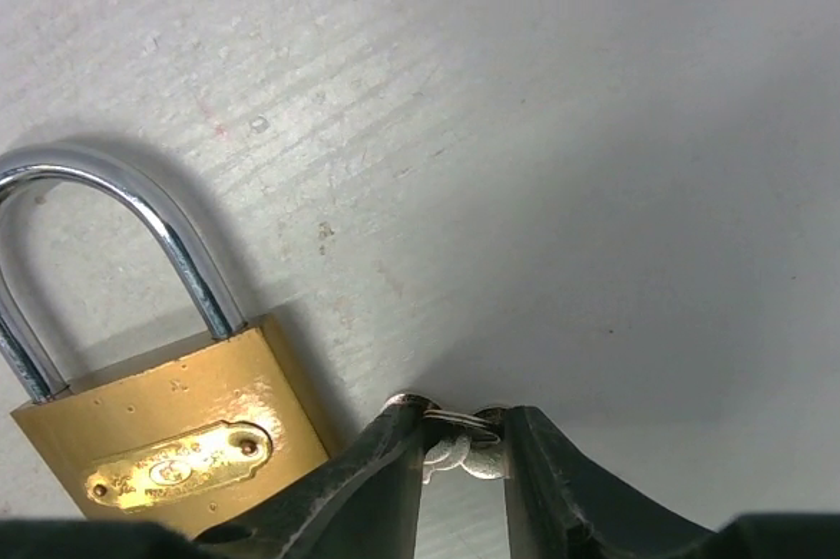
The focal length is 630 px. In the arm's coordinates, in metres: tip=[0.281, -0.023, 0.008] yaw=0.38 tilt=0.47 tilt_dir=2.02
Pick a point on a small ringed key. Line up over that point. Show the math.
Small ringed key: at (457, 452)
Where the gripper would land: (460, 408)
Gap right in the picture ≈ -0.001 m
Gap up in the picture ≈ -0.011 m
Picture right, in the arm's axes = (cos(yaw), sin(yaw)) = (cos(0.38), sin(0.38)) = (0.929, 0.371)
Picture up, in the arm's axes = (-sin(yaw), cos(yaw)) = (-0.371, 0.929)
Move = gap right × picture right + gap up × picture up = -0.001 × (0.929, 0.371) + (-0.011) × (-0.371, 0.929) = (0.003, -0.011) m
Target = tip + move = (0.281, -0.023) + (0.003, -0.011) = (0.284, -0.034) m
Distance to move = √(0.003² + (-0.011)²) = 0.011 m
Lined up to begin with (within 0.02 m)? 0.011 < 0.02, so yes
